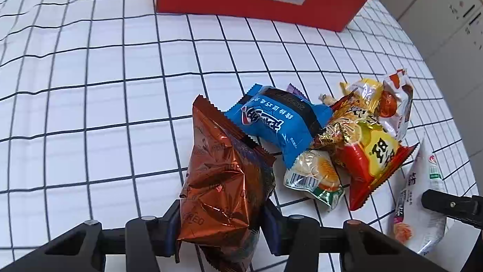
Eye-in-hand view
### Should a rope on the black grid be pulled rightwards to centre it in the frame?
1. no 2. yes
2

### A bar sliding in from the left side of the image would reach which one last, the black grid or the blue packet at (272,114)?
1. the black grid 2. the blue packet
2

